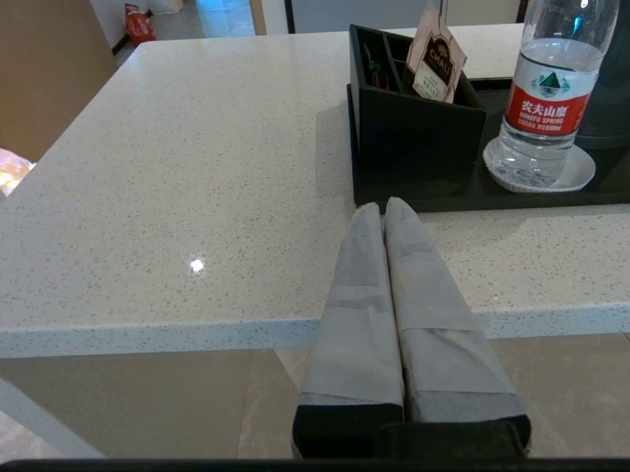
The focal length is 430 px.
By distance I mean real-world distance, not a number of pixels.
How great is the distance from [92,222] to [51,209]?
0.055 meters

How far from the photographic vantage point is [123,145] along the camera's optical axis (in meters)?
0.507

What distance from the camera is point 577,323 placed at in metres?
0.300

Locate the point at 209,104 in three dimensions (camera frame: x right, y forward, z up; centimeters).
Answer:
(-13.6, 56.7, 17.2)

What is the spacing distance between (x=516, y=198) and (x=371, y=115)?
0.484ft

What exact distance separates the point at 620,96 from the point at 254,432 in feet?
3.513

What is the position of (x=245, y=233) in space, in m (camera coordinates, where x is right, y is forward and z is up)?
(-0.060, 0.381, 0.003)

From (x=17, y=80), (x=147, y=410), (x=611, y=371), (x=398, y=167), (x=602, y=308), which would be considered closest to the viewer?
(x=602, y=308)

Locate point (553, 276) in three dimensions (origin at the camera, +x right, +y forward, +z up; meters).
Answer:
(0.183, 0.314, -0.031)

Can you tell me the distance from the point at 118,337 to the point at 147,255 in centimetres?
7.3

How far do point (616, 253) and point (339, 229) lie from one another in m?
0.226

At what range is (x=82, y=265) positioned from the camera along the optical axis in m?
0.371

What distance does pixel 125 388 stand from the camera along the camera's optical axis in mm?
568

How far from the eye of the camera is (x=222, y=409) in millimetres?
965

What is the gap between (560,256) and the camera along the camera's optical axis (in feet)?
1.072

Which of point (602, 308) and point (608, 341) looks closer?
point (602, 308)

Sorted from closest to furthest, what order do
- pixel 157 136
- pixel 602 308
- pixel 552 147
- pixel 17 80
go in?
pixel 602 308, pixel 552 147, pixel 157 136, pixel 17 80

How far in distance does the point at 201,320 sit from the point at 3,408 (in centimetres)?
26.4

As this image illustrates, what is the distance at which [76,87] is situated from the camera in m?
2.296

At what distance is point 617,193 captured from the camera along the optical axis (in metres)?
0.354

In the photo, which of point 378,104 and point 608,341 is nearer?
point 378,104

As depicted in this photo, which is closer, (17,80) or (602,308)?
(602,308)

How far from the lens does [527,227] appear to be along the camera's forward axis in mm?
354
